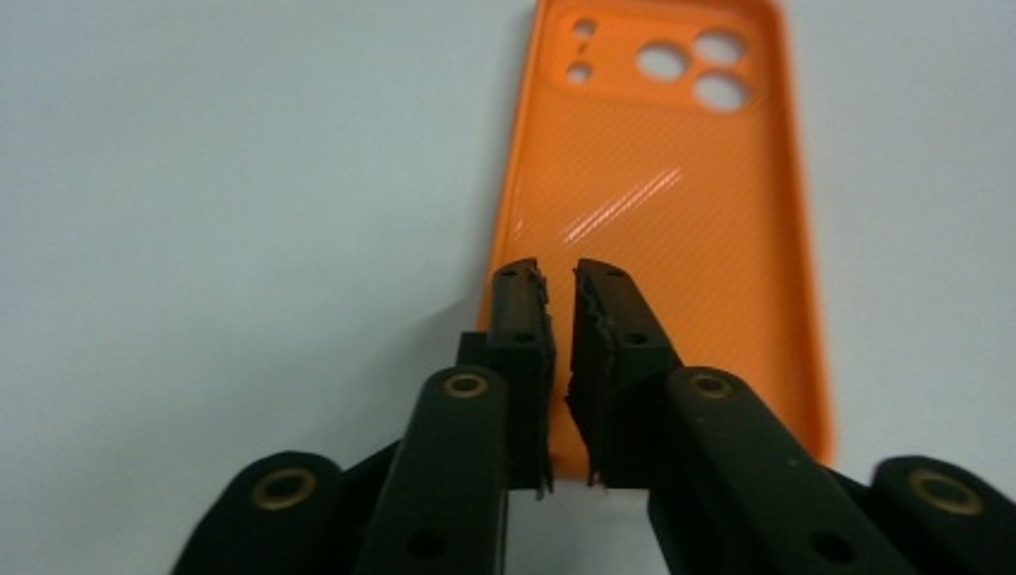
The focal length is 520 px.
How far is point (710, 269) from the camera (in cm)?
12.8
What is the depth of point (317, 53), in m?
0.16
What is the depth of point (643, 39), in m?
0.16
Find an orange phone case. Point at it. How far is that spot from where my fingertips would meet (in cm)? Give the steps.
Where the fingertips would meet: pixel (555, 318), depth ≈ 11.2 cm
Orange phone case: pixel (655, 180), depth ≈ 14.0 cm
Forward = object depth - fingertip depth = 14.0 - 11.2 = 2.8 cm
Right of the fingertips ≈ 3.0 cm
Down from the fingertips ≈ -3.5 cm
Distance = √(forward² + right² + down²) = √(2.8² + 3.0² + (-3.5)²) = 5.4 cm
